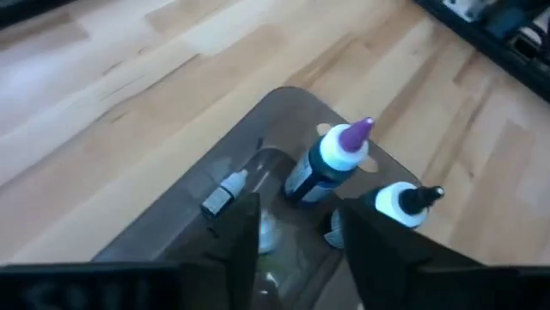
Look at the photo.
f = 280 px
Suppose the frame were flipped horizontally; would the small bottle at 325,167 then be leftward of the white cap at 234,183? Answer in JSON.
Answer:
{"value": "yes"}
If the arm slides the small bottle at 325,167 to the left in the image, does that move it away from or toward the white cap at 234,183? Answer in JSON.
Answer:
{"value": "toward"}
